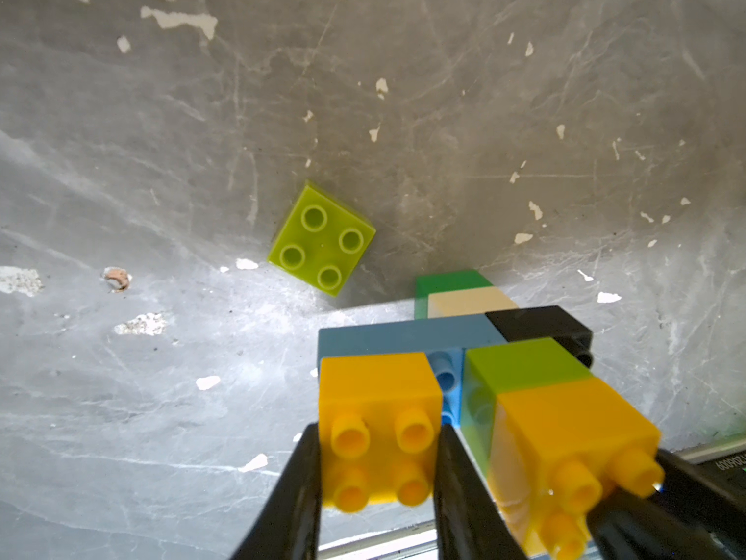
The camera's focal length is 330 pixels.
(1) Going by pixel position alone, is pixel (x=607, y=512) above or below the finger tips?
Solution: below
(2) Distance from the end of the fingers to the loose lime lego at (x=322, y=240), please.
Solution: 2.7 inches
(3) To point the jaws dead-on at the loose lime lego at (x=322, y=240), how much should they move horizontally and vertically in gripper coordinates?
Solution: left 0.8 inches; up 1.5 inches
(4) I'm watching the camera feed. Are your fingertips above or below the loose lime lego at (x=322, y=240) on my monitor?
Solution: below
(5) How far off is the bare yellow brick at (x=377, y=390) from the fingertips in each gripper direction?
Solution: right 0.1 inches; up 0.8 inches; forward 0.0 inches
